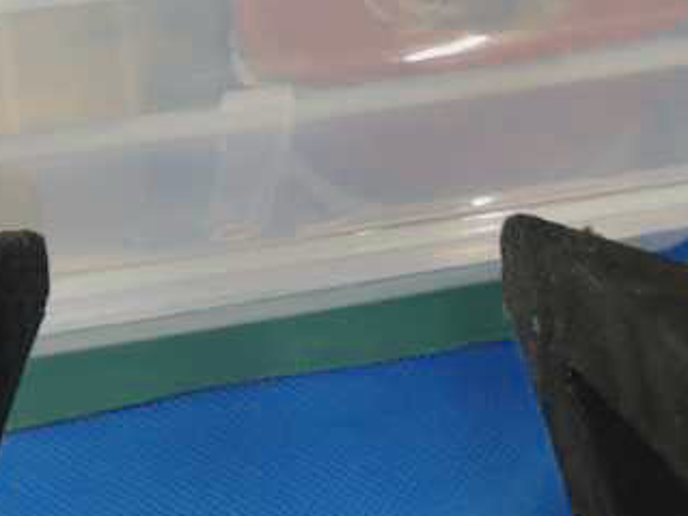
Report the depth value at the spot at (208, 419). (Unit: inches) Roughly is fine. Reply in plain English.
The spot at (208, 419) appears at a camera distance of 11 inches.
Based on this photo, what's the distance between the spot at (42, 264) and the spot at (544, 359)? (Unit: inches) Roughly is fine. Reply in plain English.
The distance of the spot at (42, 264) from the spot at (544, 359) is about 2 inches.
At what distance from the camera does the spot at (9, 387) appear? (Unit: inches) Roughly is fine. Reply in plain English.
The camera sees the spot at (9, 387) at a depth of 6 inches.
